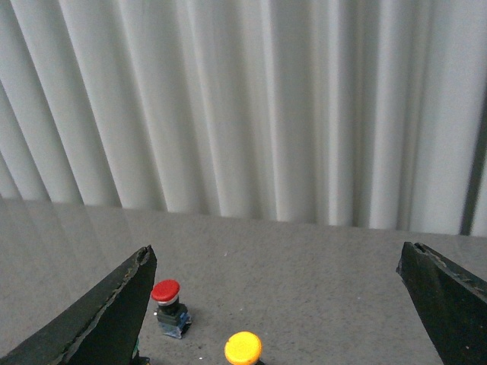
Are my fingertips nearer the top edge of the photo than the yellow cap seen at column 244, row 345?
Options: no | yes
yes
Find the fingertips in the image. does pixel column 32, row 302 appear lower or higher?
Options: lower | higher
lower
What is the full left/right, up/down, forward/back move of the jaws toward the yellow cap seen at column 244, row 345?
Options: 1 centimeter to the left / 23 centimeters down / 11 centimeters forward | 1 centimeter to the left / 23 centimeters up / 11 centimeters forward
1 centimeter to the left / 23 centimeters down / 11 centimeters forward
